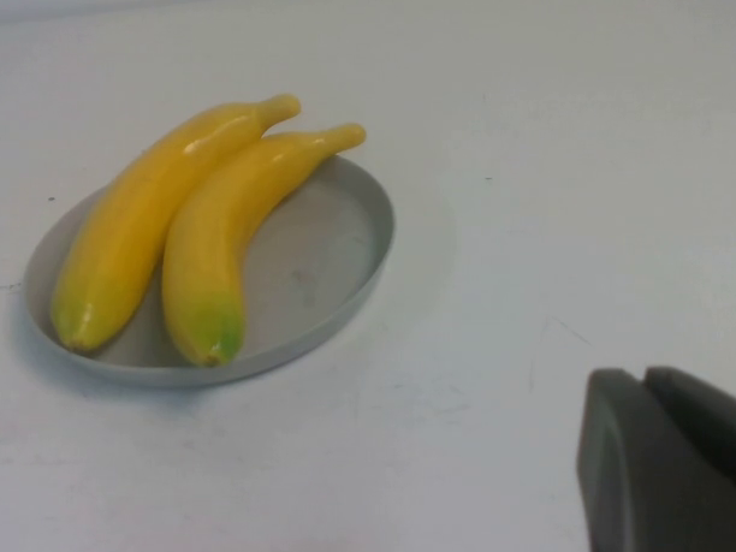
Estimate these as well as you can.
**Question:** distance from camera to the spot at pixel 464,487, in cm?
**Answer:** About 28.1 centimetres.

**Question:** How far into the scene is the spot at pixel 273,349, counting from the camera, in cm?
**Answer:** I'd estimate 32.4 centimetres.

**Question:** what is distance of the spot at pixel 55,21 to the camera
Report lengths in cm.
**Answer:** That's 73.6 centimetres.

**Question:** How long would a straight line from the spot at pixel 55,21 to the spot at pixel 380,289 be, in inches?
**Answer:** The distance is about 21.5 inches.

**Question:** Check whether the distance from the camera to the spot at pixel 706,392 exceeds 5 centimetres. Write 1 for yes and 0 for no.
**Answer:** 1

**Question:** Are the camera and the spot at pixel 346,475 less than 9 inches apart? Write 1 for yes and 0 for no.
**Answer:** 0

